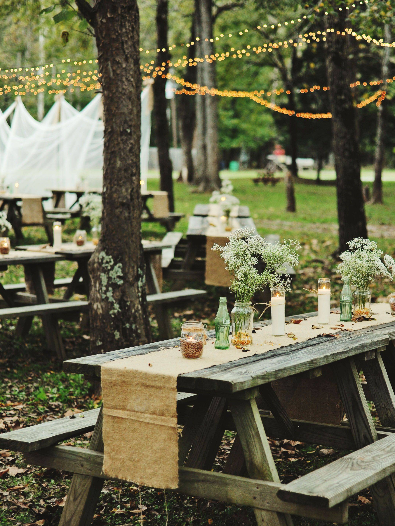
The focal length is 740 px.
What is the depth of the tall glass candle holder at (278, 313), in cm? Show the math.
Edge pixels: (277, 285), (278, 335)
Physical span ~ 28.3 cm
Span in the image = sqrt((278 - 277)**2 + (335 - 285)**2) = 50 px
Distance = focal length * physical span / span in the image = 740 * 28.3 / 50 = 418.8 cm
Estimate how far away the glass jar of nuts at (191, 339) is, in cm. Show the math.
Edge pixels: (193, 321), (193, 358)
Physical span ~ 18.3 cm
Span in the image = 358 - 321 = 37 px
Distance = focal length * physical span / span in the image = 740 * 18.3 / 37 = 366.0 cm
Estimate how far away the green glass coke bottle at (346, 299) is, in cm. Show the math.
Edge pixels: (346, 277), (346, 321)
Physical span ~ 28.2 cm
Span in the image = 321 - 277 = 44 px
Distance = focal length * physical span / span in the image = 740 * 28.2 / 44 = 474.3 cm
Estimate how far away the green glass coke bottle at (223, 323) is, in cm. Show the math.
Edge pixels: (222, 296), (222, 349)
Physical span ~ 27.7 cm
Span in the image = 349 - 296 = 53 px
Distance = focal length * physical span / span in the image = 740 * 27.7 / 53 = 386.8 cm
